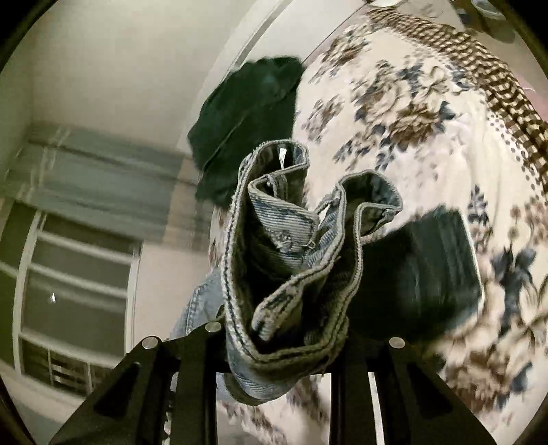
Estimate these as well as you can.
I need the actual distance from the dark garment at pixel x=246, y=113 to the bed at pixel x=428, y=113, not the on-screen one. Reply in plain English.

The direct distance between the dark garment at pixel x=246, y=113 and the bed at pixel x=428, y=113 works out to 906 mm.

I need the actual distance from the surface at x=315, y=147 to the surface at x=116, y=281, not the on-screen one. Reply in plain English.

The direct distance between the surface at x=315, y=147 and the surface at x=116, y=281 works out to 1716 mm.

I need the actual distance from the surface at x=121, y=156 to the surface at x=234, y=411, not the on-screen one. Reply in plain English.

The direct distance between the surface at x=121, y=156 and the surface at x=234, y=411 works out to 2103 mm.

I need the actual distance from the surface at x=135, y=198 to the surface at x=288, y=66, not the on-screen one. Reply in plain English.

The direct distance between the surface at x=135, y=198 and the surface at x=288, y=66 works out to 1497 mm.

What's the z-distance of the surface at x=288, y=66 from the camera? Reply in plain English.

The surface at x=288, y=66 appears at a camera distance of 959 mm.

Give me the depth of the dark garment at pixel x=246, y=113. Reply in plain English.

The distance from the camera to the dark garment at pixel x=246, y=113 is 1003 mm.

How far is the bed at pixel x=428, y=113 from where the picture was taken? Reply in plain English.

Measured from the camera, the bed at pixel x=428, y=113 is 361 mm away.

